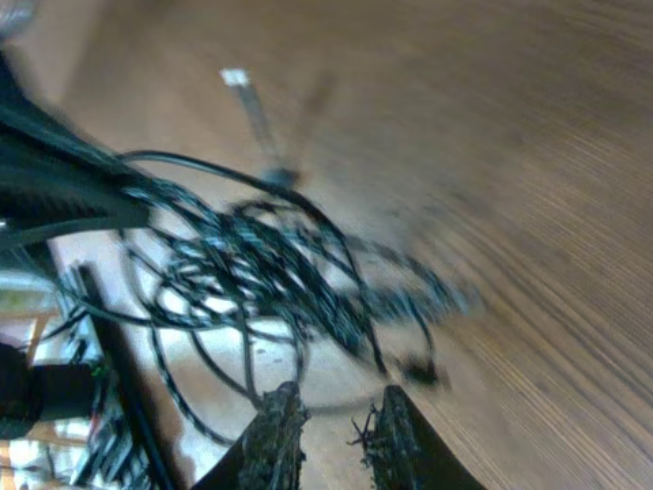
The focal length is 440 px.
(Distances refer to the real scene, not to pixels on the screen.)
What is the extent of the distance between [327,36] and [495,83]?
181mm

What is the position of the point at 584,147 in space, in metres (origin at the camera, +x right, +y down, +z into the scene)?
(0.148, -0.056, 0.245)

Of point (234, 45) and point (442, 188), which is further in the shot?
point (234, 45)

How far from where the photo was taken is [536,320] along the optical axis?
0.245 m

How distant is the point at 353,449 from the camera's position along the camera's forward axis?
1.009 ft

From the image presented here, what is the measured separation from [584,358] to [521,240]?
73mm

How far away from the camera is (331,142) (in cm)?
37.5

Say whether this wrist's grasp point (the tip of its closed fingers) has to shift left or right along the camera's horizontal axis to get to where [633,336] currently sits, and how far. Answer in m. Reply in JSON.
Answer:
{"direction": "right", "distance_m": 0.151}

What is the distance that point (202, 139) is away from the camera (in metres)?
0.508

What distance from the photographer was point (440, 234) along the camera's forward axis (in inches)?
11.58

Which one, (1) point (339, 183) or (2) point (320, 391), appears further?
(1) point (339, 183)

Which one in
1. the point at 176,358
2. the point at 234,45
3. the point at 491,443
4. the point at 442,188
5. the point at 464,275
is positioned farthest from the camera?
the point at 234,45

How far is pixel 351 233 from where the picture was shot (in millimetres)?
343

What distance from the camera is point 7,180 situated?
6.34 inches

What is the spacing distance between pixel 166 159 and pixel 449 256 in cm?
39.9

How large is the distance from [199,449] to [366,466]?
191 millimetres

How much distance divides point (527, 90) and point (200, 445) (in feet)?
1.313

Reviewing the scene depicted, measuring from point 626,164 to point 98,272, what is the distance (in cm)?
61.6

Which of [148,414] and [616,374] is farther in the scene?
[148,414]

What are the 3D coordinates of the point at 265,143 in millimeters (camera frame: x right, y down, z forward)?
(-58, -98, 431)

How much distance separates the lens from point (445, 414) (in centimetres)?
26.9

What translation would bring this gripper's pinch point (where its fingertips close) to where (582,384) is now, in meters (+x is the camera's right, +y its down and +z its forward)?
(0.131, 0.039, 0.130)

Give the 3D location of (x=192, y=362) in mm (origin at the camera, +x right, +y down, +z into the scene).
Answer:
(-133, 117, 445)

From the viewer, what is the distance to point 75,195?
0.172 meters

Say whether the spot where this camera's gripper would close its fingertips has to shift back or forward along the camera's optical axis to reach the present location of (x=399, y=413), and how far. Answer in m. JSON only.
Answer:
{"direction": "back", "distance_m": 0.018}

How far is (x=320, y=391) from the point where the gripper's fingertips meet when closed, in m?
0.253

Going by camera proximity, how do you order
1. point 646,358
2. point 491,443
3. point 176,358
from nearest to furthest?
1. point 646,358
2. point 491,443
3. point 176,358
